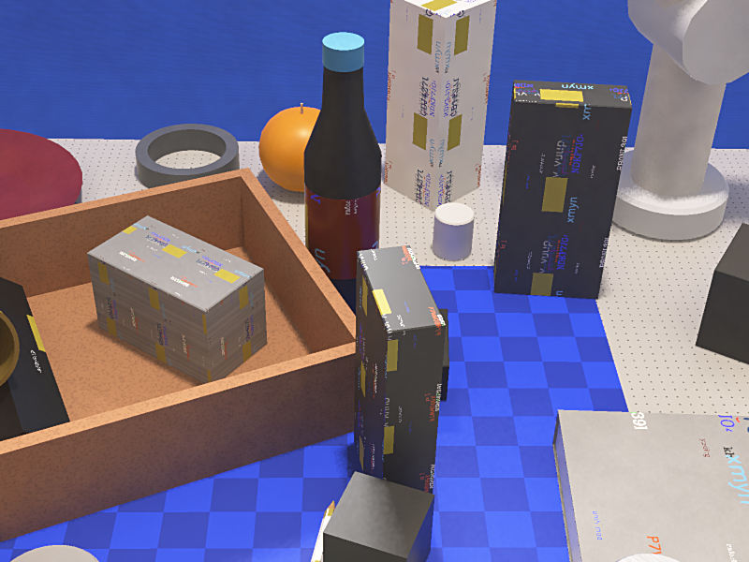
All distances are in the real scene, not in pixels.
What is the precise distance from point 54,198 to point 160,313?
0.26 metres

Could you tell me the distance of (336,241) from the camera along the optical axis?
0.86m

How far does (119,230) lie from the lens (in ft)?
3.02

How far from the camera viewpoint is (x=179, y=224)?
3.096 ft

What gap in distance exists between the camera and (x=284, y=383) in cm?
74.9

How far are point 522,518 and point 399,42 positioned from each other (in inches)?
17.56

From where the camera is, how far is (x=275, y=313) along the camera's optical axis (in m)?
0.91

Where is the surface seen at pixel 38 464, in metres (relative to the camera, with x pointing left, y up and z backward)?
(0.210, -0.115, -0.696)

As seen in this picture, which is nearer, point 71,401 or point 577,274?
point 71,401

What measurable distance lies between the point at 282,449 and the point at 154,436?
99 millimetres

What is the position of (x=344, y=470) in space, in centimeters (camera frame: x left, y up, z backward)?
(2.1, -13.2, -77.6)

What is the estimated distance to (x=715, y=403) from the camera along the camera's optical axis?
0.84 meters

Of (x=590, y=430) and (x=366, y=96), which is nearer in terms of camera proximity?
(x=590, y=430)

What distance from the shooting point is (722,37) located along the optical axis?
90.1 centimetres

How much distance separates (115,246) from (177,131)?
11.20 inches

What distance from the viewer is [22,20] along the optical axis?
3.818 ft

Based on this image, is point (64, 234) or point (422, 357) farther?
point (64, 234)
